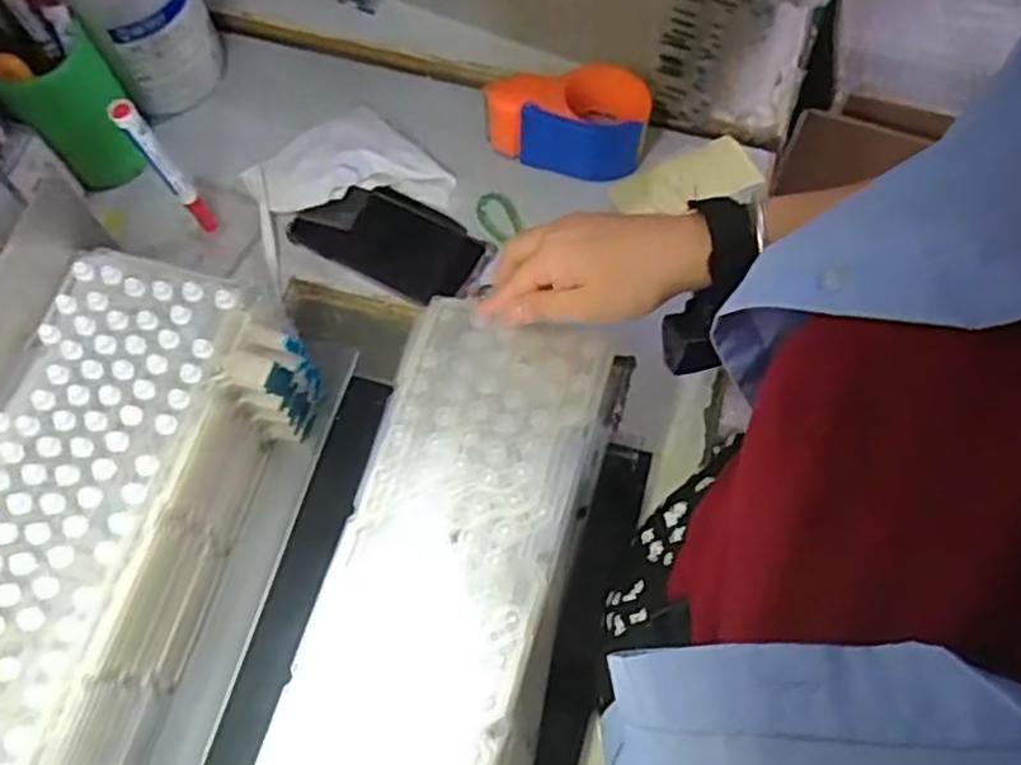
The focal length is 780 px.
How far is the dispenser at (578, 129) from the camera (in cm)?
68.4
